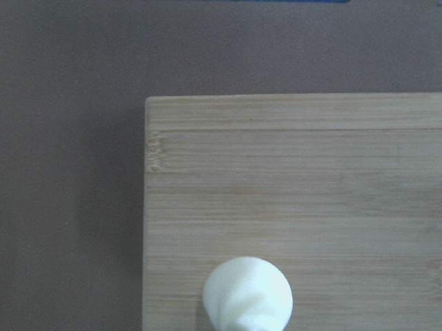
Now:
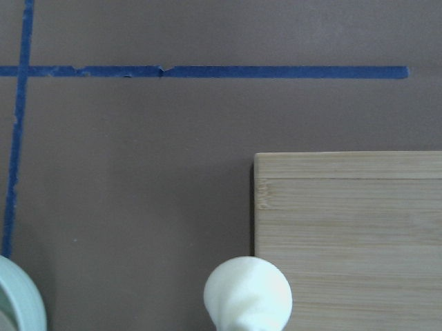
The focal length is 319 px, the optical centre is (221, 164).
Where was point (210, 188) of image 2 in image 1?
[92, 147]
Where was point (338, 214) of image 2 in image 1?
[253, 178]
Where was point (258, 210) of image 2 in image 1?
[147, 174]
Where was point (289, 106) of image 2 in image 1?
[197, 37]
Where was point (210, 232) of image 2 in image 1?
[91, 205]
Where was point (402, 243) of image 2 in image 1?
[334, 215]
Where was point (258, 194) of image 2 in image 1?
[148, 152]
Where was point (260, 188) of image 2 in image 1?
[150, 144]
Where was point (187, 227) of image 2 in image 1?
[61, 200]
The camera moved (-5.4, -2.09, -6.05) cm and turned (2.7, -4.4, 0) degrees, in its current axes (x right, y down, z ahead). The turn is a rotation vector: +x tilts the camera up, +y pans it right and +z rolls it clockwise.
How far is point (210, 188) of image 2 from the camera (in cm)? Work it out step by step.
Match in image 1: (92, 147)
Lens distortion: small
Corrected for the turn = (92, 147) rotated by (-2.7, 4.4, 0) degrees = (120, 162)
Disparity in x = 120 - 210 = -90 px
Pixels from centre = 120 - 221 = -101 px
Depth = (focal length * move right - pixels from centre * move ahead) / disparity = (319 * (-5.4) - (-101) * (-6.05)) / (-90) = (-1722.6 - 611.05) / (-90) = -2333.65 / (-90) = 25.9 cm
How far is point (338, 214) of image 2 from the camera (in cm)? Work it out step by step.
Match in image 1: (253, 178)
Lens distortion: small
Corrected for the turn = (253, 178) rotated by (-2.7, 4.4, 0) degrees = (278, 193)
Disparity in x = 278 - 338 = -60 px
Pixels from centre = 278 - 221 = 57 px
Depth = (focal length * move right - pixels from centre * move ahead) / disparity = (319 * (-5.4) - 57 * (-6.05)) / (-60) = (-1722.6 - (-344.85)) / (-60) = -1377.75 / (-60) = 23.0 cm
